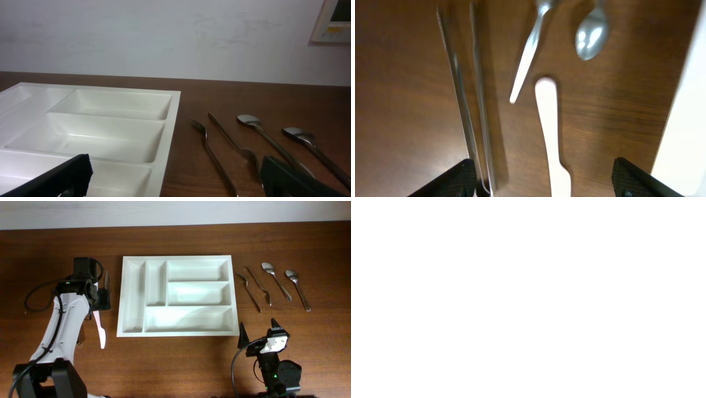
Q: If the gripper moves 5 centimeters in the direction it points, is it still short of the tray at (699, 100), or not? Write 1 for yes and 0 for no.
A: 1
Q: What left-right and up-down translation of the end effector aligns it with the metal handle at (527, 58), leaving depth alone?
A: left 1.9 centimeters, up 2.1 centimeters
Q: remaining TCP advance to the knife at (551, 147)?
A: 9.9 centimeters
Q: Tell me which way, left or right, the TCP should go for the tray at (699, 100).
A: right
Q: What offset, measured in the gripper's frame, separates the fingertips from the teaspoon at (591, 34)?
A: right 4.4 centimeters, up 4.8 centimeters, forward 12.4 centimeters
